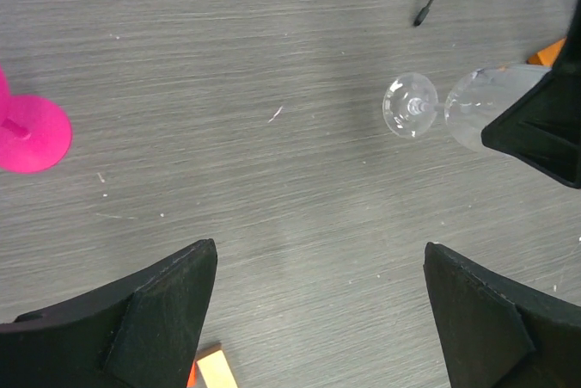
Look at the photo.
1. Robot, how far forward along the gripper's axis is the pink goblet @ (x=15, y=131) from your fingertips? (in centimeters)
18.1 cm.
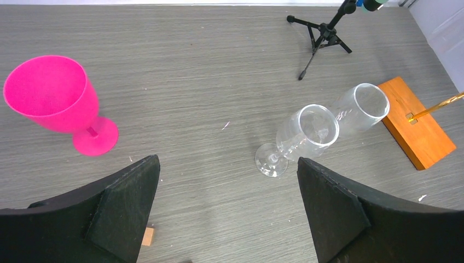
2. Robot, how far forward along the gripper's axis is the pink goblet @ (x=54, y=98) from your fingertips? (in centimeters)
16.6 cm.
